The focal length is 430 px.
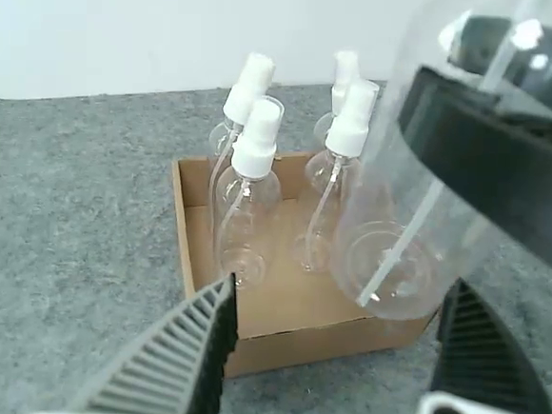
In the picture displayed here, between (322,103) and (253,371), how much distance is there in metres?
0.339

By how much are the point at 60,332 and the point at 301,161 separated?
8.88 inches

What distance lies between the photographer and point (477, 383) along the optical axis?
84mm

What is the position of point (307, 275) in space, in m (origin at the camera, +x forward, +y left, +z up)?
(0.347, -0.026, -0.056)

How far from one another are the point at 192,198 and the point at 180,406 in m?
0.306

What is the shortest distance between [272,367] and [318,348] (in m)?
0.034

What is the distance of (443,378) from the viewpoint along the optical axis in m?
0.087

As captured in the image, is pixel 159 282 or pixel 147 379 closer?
pixel 147 379

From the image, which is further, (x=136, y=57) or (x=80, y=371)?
(x=136, y=57)

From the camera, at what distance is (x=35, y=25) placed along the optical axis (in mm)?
425

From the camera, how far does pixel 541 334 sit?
32.1cm

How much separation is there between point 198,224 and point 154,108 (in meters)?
0.164

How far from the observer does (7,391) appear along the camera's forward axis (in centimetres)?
26.2

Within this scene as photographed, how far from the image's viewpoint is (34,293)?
30.5 cm

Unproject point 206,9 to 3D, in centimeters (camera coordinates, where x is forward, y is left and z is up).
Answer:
(45.8, 7.3, 20.7)

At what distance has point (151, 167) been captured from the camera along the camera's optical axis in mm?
403

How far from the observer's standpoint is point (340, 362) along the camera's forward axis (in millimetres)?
298

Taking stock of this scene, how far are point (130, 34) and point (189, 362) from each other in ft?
1.456

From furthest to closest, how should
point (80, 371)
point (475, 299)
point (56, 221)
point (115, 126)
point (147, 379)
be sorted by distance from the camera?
point (115, 126)
point (56, 221)
point (80, 371)
point (475, 299)
point (147, 379)

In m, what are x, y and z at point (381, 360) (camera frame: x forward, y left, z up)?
(0.297, -0.073, -0.107)

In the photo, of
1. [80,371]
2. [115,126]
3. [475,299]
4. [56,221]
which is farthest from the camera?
[115,126]

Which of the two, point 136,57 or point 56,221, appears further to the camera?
point 136,57

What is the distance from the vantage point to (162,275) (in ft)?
1.067
